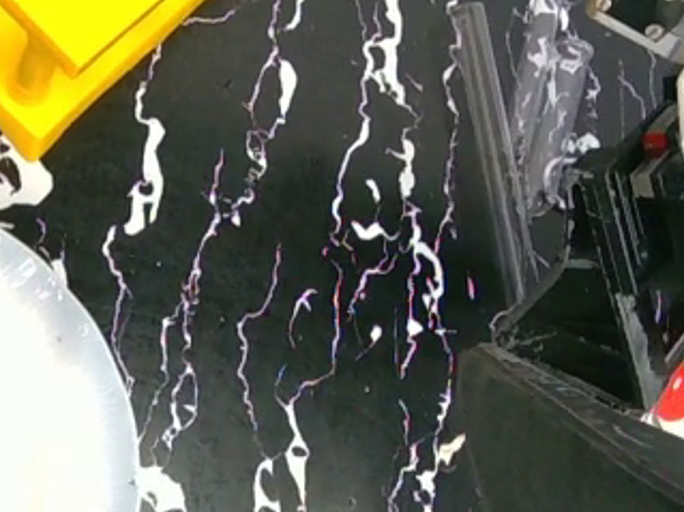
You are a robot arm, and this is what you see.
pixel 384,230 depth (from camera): 15.9 in.
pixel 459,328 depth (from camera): 16.3 in.
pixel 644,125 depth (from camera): 12.2 in.
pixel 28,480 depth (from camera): 11.0 in.
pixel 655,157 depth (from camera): 11.9 in.
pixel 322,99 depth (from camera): 15.7 in.
